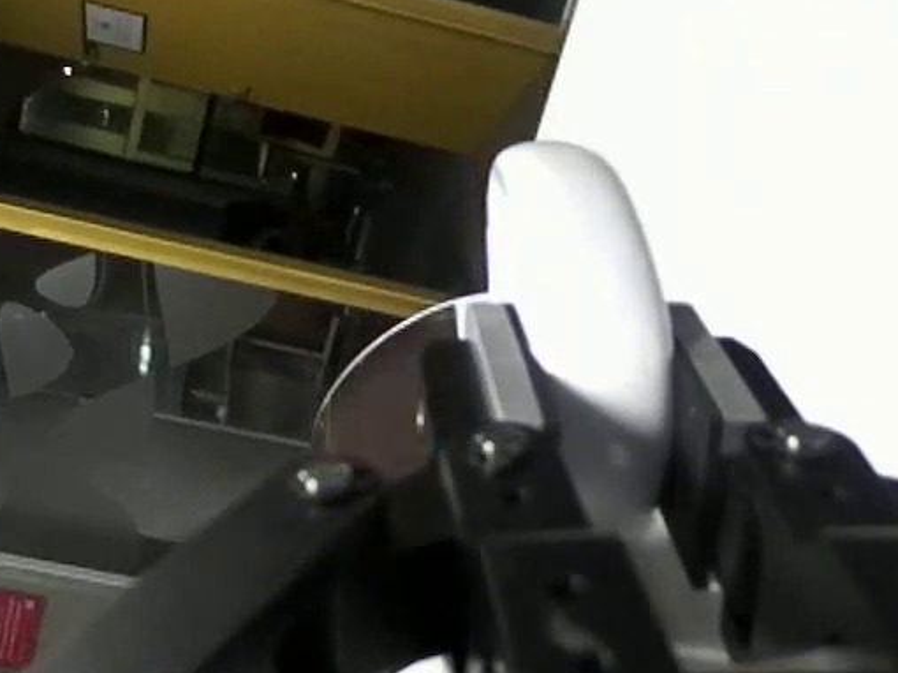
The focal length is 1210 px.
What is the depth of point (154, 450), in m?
4.993
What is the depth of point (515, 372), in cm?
14.7
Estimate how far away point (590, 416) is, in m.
0.152
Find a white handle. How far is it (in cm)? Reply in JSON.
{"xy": [585, 310], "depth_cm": 15.5}
